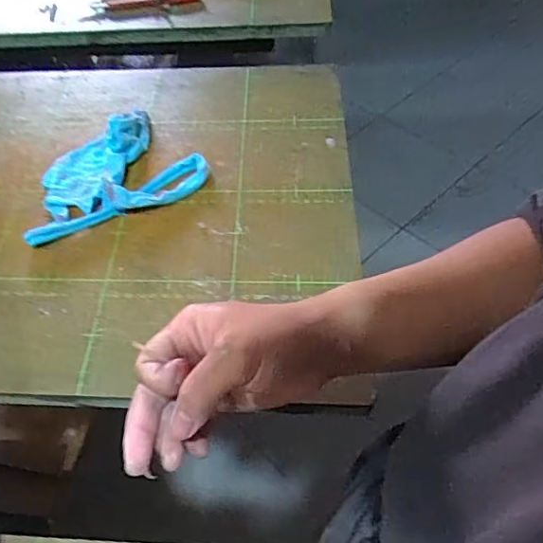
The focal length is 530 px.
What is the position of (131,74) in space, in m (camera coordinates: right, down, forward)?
(-0.159, -0.224, 0.581)

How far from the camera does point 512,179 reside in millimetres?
1855

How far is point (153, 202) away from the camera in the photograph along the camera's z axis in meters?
0.45

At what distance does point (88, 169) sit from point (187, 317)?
0.875ft

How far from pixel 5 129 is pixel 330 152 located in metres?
0.34

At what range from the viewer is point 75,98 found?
554mm

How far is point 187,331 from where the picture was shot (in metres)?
0.28

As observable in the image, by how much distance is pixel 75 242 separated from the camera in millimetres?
431

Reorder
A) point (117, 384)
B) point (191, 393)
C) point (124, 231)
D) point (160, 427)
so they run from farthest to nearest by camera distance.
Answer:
1. point (124, 231)
2. point (117, 384)
3. point (160, 427)
4. point (191, 393)

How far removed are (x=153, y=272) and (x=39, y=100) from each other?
0.28m

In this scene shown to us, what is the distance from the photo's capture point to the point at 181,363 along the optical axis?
0.27 meters

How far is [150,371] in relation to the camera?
0.27 metres

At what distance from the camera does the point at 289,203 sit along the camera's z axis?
46.1 cm

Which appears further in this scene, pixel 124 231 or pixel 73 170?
pixel 73 170

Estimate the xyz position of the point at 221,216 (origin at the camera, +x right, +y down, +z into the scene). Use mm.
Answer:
(-44, -48, 454)

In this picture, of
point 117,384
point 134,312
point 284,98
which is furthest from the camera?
point 284,98

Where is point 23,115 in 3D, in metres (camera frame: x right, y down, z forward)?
(-0.267, -0.169, 0.542)

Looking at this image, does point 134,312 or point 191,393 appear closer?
point 191,393

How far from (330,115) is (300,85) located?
0.06m

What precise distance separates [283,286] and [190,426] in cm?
16.9

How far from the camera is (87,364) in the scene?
36.7 cm

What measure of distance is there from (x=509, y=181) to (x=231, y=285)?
1700 millimetres

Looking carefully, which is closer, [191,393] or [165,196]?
[191,393]
